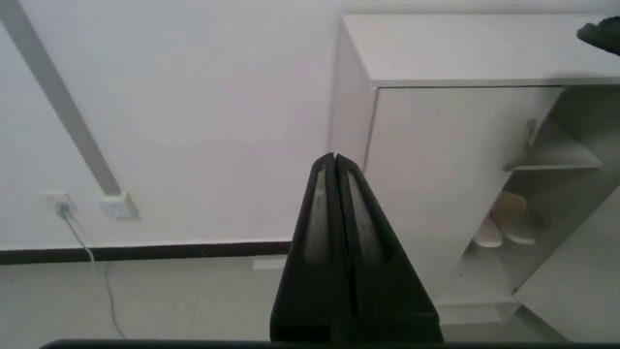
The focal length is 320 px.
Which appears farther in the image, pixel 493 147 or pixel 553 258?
pixel 553 258

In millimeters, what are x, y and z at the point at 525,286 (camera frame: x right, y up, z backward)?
(537, -264, -786)

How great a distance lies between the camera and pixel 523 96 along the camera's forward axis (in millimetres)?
395

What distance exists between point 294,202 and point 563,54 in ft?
2.12

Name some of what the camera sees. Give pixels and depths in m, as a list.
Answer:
- cabinet door (576,281): 0.684 m

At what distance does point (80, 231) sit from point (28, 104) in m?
0.42

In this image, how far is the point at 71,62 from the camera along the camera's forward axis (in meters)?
0.60

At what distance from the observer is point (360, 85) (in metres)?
0.41

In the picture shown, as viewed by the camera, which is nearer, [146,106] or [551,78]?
[551,78]

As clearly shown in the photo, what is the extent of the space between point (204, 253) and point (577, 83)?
98.3 centimetres

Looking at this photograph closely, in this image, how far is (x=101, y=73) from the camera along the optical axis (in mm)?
617

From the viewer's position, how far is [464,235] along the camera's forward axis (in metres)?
0.60

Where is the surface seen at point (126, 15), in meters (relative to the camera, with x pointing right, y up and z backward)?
(-0.316, 0.283, -0.552)

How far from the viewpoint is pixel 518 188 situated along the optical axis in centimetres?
82.1

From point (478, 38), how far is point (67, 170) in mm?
912

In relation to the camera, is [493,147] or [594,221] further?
[594,221]

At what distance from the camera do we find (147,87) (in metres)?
0.64

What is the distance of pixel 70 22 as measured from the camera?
0.55 meters
